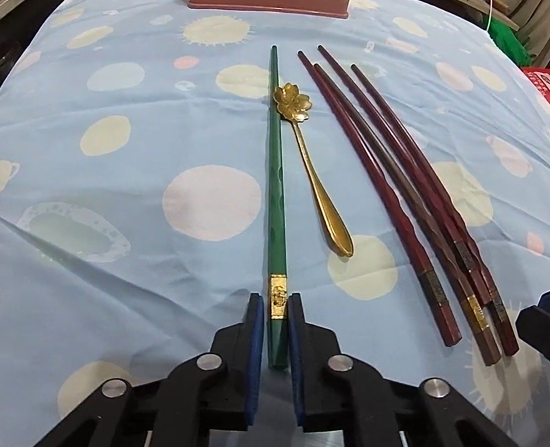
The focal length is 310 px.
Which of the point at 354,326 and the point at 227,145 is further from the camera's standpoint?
the point at 227,145

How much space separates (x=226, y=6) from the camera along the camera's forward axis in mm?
282

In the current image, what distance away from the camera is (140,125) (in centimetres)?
17.5

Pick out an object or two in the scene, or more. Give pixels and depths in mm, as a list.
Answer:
- green chopstick [275, 191]: 157 mm
- tablecloth [71, 206]: 140 mm
- gold flower spoon [315, 175]: 167 mm

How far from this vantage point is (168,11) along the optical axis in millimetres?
273

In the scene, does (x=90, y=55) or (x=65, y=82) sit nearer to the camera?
(x=65, y=82)

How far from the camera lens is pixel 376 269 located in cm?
14.3

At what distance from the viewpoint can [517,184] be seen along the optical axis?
190 mm

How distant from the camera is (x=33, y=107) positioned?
0.586 ft

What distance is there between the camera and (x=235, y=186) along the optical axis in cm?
15.8

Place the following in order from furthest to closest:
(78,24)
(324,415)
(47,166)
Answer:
(78,24), (47,166), (324,415)

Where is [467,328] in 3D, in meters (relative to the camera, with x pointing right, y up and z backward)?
(0.098, -0.054, -0.130)

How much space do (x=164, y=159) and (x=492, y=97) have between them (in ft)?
1.07

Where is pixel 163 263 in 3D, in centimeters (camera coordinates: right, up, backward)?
(-5.0, -1.8, -13.2)

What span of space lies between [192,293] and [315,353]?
0.208 ft

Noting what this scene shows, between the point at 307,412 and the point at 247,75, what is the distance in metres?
0.21

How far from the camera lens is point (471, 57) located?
1.019 feet

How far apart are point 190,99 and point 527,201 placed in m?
0.26
